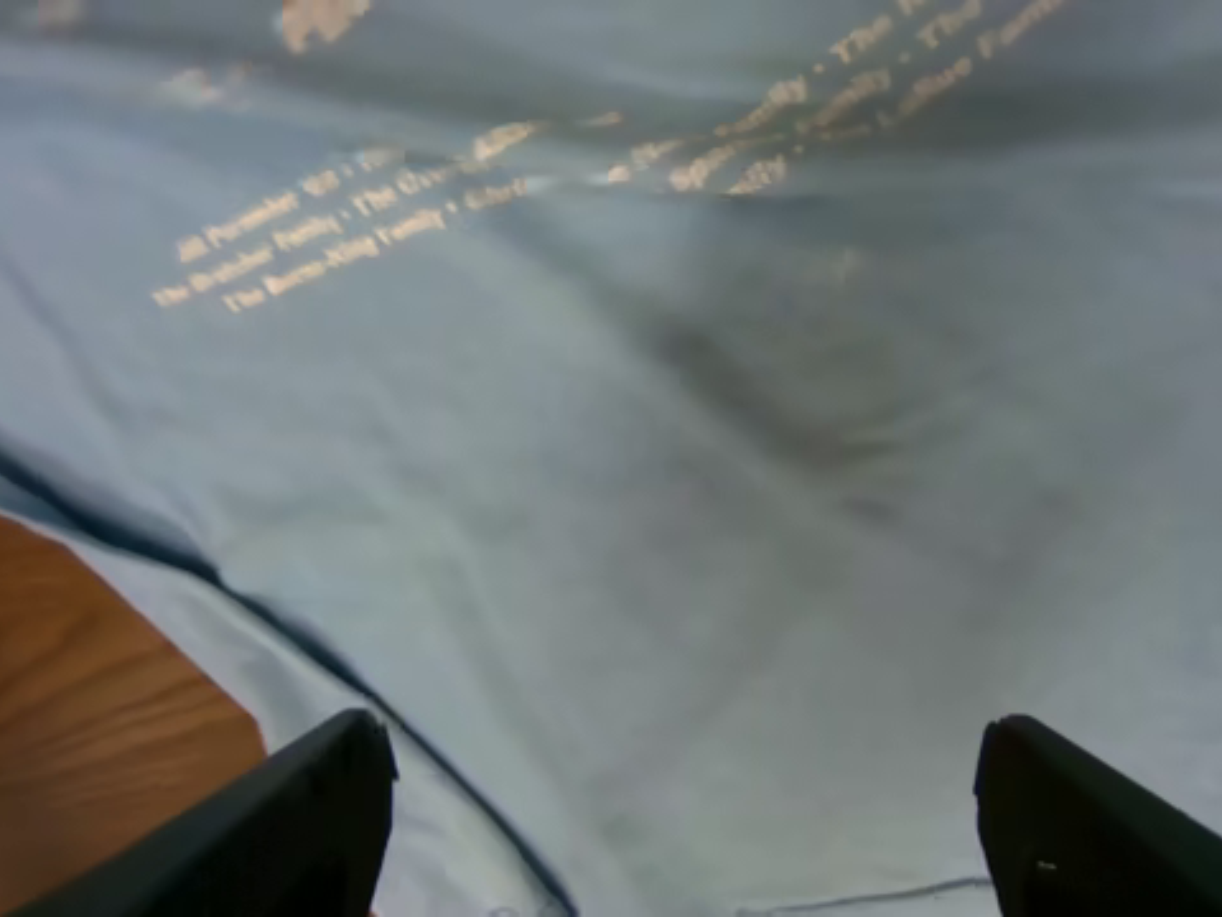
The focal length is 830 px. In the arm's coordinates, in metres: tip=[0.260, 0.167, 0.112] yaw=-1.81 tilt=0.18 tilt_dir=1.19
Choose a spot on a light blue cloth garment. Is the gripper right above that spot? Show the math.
Light blue cloth garment: pixel (772, 421)
Where the gripper would land: (772, 403)
Gap right in the image ≈ 0.000 m
Gap up in the image ≈ -0.005 m
Image right, in the arm's axes = (cos(yaw), sin(yaw)) = (cos(-1.81), sin(-1.81)) = (-0.237, -0.972)
Image up, in the arm's axes = (-sin(yaw), cos(yaw)) = (0.972, -0.237)
Move = gap right × image right + gap up × image up = 0.000 × (-0.237, -0.972) + (-0.005) × (0.972, -0.237) = (-0.005, 0.001) m
Target = tip + move = (0.260, 0.167) + (-0.005, 0.001) = (0.255, 0.168) m
Length of the move = √((-0.005)² + 0.001²) = 0.005 m
Lined up (within 0.02 m)? 0.005 < 0.02, so yes
